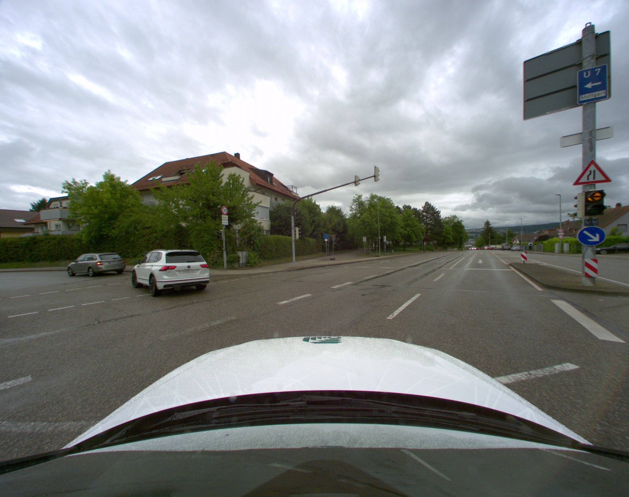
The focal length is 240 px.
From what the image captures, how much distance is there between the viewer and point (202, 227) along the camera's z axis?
17032 millimetres

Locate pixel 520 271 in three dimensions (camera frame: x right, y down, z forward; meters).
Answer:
(10.68, 1.26, 12.49)

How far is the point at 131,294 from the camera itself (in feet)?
27.9

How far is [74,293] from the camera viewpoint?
9.30 m

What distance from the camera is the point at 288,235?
27001 millimetres

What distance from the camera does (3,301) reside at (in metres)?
7.78

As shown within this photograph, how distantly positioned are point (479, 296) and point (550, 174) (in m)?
4.92

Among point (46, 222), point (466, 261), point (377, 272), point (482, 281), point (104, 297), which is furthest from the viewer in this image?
point (46, 222)

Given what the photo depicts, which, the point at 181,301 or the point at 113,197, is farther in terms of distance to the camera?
the point at 113,197

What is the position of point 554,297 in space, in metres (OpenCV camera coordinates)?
(6.42, 1.35, 6.42)

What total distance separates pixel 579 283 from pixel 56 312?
15.6m

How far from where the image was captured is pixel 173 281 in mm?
7823

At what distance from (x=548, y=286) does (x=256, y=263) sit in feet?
54.3

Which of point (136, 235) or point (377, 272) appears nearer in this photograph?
point (377, 272)

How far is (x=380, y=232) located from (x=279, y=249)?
24.3 meters

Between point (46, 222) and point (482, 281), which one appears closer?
point (482, 281)

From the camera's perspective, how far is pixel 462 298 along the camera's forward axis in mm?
6561

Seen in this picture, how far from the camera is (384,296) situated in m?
7.21

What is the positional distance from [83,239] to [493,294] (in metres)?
32.6

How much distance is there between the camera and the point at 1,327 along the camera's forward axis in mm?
5027

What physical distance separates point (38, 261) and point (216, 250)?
25526 millimetres

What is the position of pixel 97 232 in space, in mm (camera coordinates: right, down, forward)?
(-21163, -1371, 22456)

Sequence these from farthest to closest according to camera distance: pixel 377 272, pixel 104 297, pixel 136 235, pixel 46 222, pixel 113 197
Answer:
pixel 46 222 > pixel 113 197 > pixel 136 235 > pixel 377 272 > pixel 104 297
